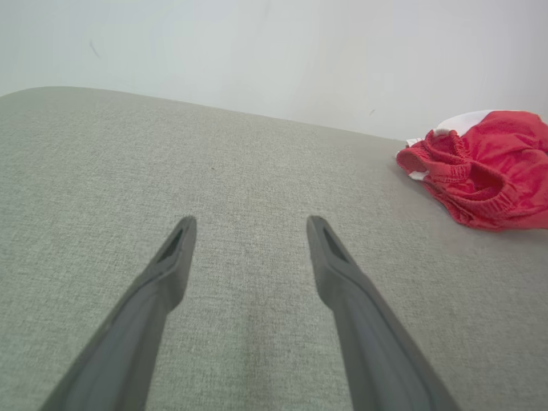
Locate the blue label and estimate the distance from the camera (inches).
not in view
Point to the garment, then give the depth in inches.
[499, 172], 9.5 inches
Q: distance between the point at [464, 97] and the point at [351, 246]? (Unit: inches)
21.8 inches
